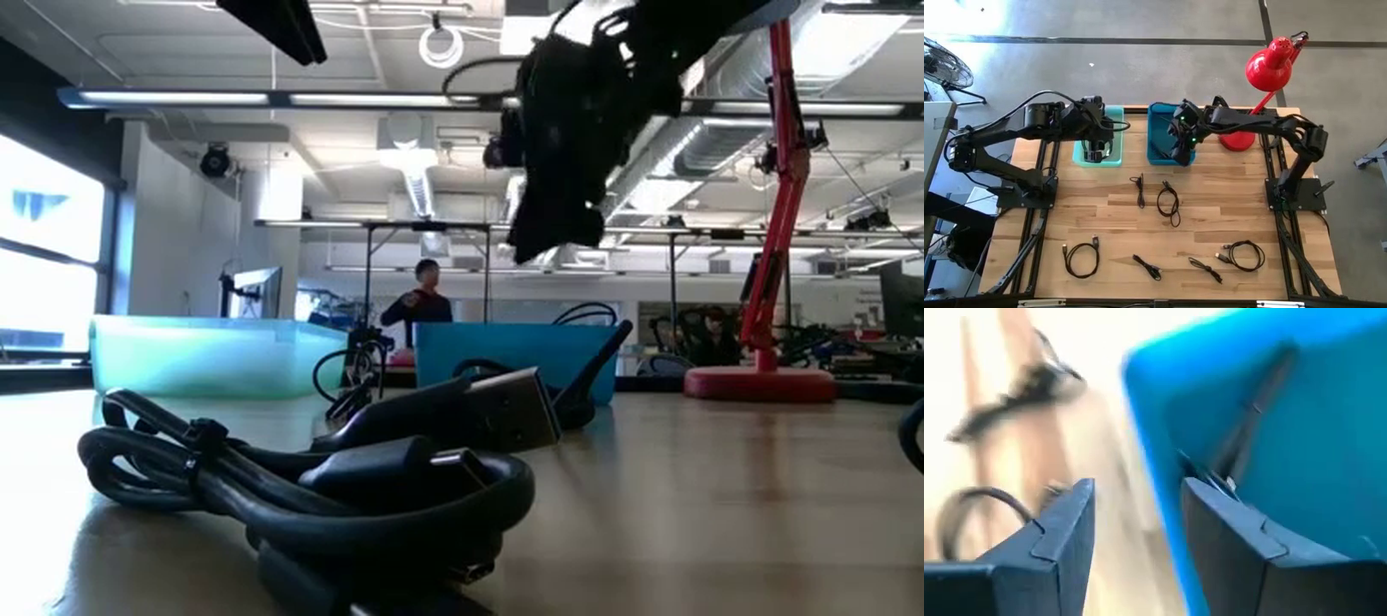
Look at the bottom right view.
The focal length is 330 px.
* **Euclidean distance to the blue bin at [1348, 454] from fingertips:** 0.173 meters
